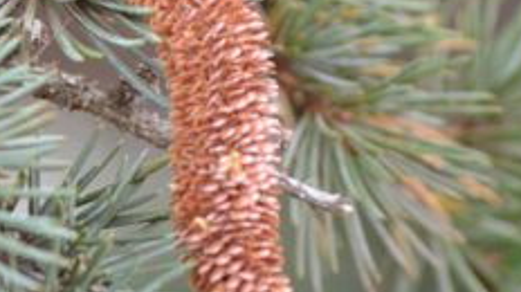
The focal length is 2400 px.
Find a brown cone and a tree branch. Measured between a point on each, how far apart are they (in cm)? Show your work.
Brown cone: at (198, 95), depth: about 26.1 cm
Tree branch: at (153, 126), depth: about 28.6 cm
Difference across the image: about 0.6 cm
Depth difference = 28.6 - 26.1 = 2.5 cm
Total distance = sqrt(difference across the image^2 + depth difference^2) = sqrt(0.6^2 + 2.5^2) = 2.6 cm
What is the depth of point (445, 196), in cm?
34.1
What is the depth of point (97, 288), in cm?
27.0
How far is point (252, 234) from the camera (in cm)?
25.4
